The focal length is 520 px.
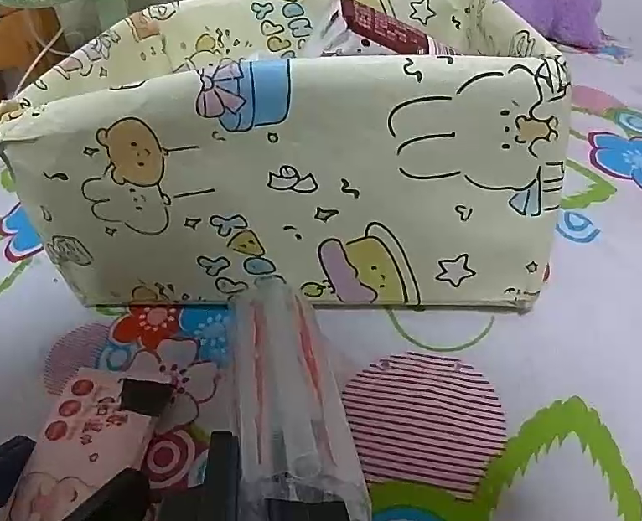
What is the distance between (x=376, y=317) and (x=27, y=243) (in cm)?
21.1

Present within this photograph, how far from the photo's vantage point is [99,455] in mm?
144

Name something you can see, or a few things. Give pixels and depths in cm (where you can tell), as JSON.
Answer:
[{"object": "clear plastic pack", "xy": [287, 390]}, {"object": "fabric bin", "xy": [296, 182], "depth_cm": 16.0}]

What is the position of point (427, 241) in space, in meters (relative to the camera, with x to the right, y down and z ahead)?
(0.035, -0.007, 0.168)

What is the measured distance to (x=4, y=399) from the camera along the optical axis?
0.179 m

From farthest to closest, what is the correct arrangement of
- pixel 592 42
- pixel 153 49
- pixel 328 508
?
pixel 592 42 > pixel 153 49 > pixel 328 508

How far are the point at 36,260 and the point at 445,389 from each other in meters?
0.222

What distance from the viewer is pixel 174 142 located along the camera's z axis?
0.498 feet

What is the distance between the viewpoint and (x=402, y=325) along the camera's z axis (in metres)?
0.191

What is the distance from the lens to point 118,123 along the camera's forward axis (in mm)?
146

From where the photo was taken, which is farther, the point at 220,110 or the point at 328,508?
the point at 220,110

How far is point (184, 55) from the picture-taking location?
27.9 cm

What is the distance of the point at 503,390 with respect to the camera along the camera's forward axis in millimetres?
164

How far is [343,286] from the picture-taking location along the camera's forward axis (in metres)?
0.186

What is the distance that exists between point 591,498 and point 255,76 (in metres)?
0.158

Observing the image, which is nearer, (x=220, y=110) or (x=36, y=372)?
(x=220, y=110)

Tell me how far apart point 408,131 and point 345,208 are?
3.3cm

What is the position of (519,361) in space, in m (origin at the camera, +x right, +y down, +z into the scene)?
(0.072, 0.034, 0.173)
